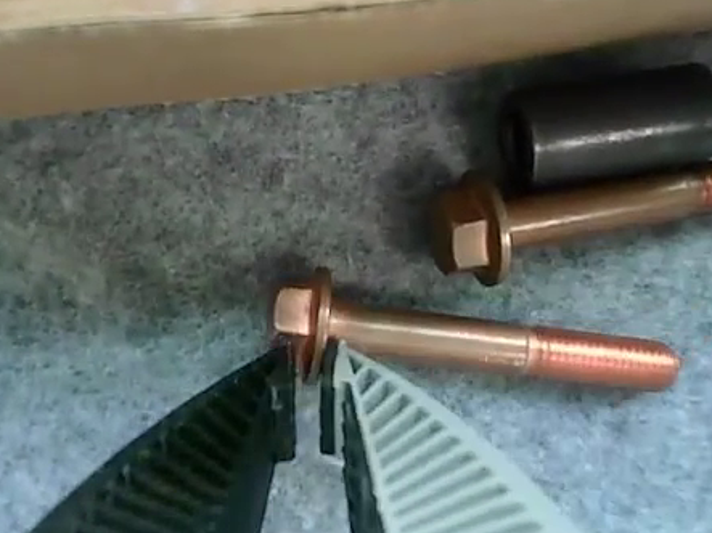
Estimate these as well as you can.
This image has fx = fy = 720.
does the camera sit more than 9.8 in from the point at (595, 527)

No.

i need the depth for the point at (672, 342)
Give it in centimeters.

13.5 cm.

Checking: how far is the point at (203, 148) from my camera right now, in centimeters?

12.6 cm.

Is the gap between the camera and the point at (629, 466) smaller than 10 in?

Yes.

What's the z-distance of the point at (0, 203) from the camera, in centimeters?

12.3 cm.

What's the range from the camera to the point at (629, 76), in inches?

4.8 in.

